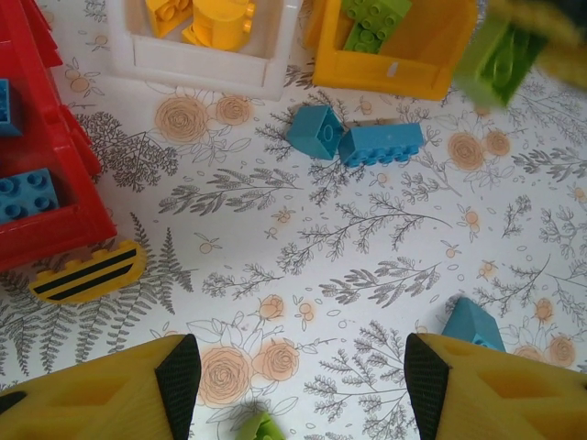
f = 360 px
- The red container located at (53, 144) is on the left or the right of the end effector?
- Left
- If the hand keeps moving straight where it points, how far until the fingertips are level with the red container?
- Around 0.111 m
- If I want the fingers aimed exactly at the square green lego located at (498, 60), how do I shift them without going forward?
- 0.099 m to the right and 0.067 m up
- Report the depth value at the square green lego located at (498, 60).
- Around 0.178 m
